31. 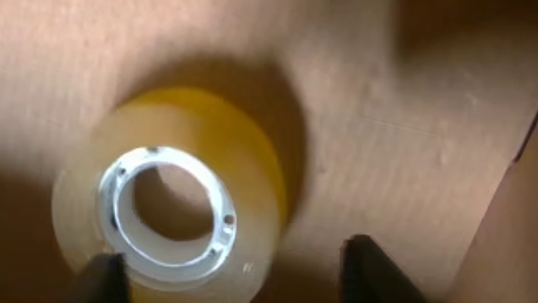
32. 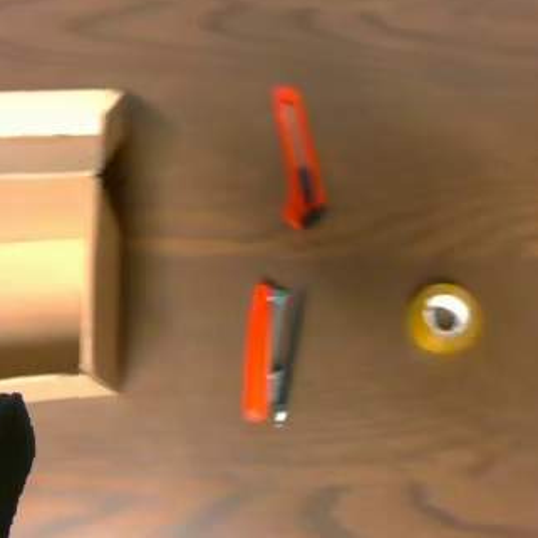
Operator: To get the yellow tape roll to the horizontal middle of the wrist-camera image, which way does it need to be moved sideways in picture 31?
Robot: right
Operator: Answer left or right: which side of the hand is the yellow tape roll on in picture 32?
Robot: right
